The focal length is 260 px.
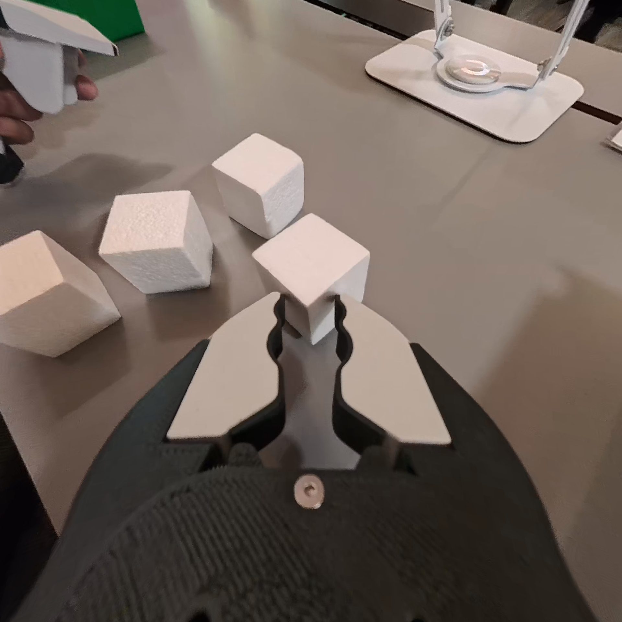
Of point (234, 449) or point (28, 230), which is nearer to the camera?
point (234, 449)

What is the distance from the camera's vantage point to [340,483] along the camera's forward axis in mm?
52

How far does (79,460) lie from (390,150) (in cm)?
35.2

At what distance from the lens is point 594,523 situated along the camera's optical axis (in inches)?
5.39

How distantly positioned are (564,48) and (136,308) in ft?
1.546

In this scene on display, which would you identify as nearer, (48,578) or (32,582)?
(48,578)

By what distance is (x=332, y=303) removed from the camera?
148mm

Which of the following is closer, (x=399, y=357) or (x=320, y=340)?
(x=399, y=357)

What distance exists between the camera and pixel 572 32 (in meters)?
0.249

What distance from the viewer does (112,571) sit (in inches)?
1.59

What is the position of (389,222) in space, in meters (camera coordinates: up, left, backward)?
(0.077, -0.068, -0.228)

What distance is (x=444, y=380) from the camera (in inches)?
3.17

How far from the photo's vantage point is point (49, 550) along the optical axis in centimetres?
17.8

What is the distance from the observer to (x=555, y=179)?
0.249 meters

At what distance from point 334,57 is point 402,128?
171mm

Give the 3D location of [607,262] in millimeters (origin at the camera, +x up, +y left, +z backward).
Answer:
(39, -237, -208)

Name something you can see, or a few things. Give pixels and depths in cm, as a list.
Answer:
- white base plate (471,97): 30.2 cm
- foam cube (309,259): 14.2 cm

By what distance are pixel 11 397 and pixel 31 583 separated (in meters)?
0.122
